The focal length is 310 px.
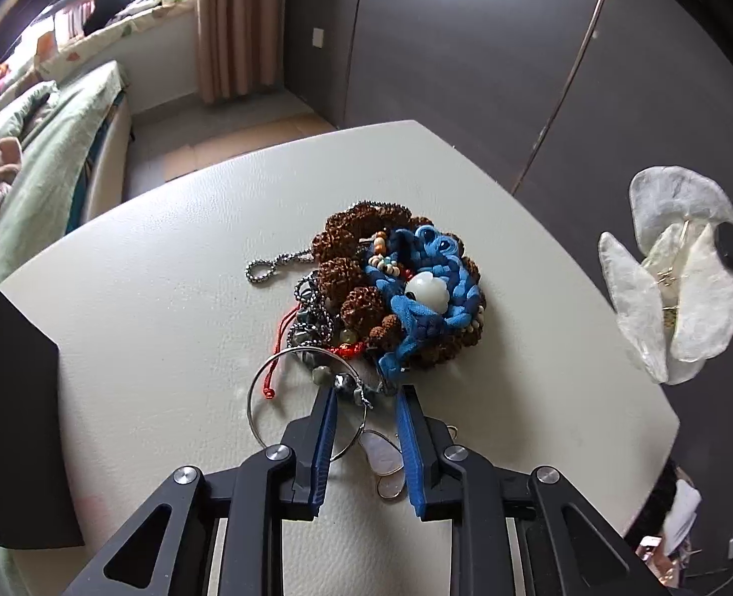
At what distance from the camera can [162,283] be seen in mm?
143

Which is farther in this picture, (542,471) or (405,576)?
(405,576)

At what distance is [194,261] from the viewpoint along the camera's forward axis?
0.502 ft

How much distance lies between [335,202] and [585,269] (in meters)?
0.53

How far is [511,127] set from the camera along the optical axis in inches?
19.68

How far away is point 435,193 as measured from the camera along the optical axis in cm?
20.5

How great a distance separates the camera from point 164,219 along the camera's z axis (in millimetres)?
168

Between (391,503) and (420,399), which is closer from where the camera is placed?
(391,503)

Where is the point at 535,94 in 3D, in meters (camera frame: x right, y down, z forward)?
(0.313, -0.384, 0.417)

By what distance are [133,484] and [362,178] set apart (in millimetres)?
226

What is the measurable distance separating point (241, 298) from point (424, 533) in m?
0.14

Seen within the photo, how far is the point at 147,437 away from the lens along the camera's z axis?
0.10 meters

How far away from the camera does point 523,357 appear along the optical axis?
5.66 inches

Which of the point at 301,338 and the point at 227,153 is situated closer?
the point at 301,338

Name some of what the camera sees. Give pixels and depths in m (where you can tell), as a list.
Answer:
- worktop (162, 247): 0.156 m
- small dark bead strand (347, 384)
- large hoop (282, 402)
- red cord (278, 344)
- black box (17, 417)
- butterfly pendant (384, 459): 0.111 m

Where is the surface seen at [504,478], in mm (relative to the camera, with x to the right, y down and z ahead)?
(37, 47, 65)

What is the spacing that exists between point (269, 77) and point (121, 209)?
1.51 m

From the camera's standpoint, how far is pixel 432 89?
62.2 cm
